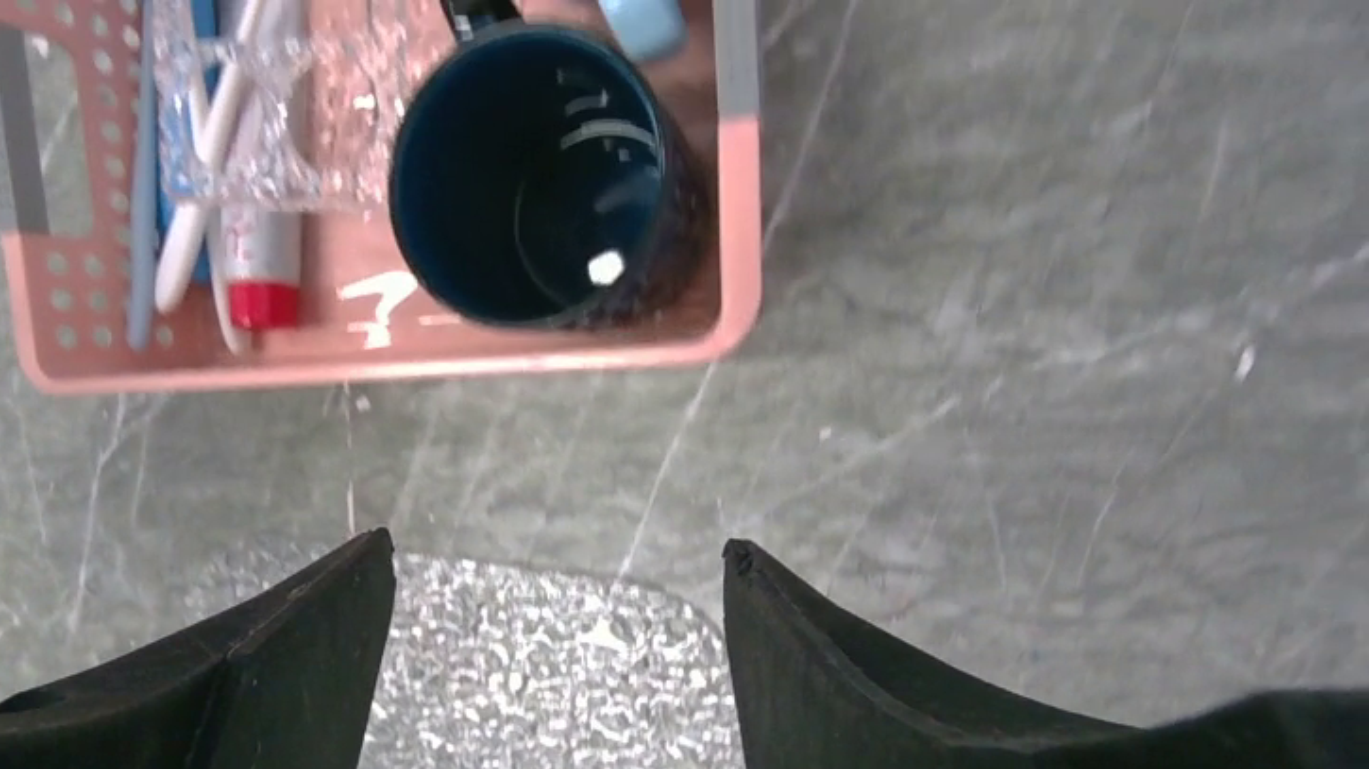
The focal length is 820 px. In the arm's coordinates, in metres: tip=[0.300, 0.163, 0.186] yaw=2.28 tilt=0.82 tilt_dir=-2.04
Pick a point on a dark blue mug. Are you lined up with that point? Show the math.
Dark blue mug: at (548, 187)
Going straight down, the gripper lands at: (751, 444)
Gap right in the picture ~ -0.077 m
Gap up in the picture ~ 0.098 m
Picture right, in the arm's axes = (cos(yaw), sin(yaw)) = (cos(2.28), sin(2.28)) = (-0.651, 0.759)
Picture up, in the arm's axes = (-sin(yaw), cos(yaw)) = (-0.759, -0.651)
Move = gap right * picture right + gap up * picture up = -0.077 * (-0.651, 0.759) + 0.098 * (-0.759, -0.651) = (-0.024, -0.122) m
New position = tip + move = (0.300, 0.163) + (-0.024, -0.122) = (0.276, 0.041) m
Distance to move = sqrt((-0.024)**2 + (-0.122)**2) = 0.124 m
Lined up (within 0.02 m)? 0.124 >= 0.02, so no
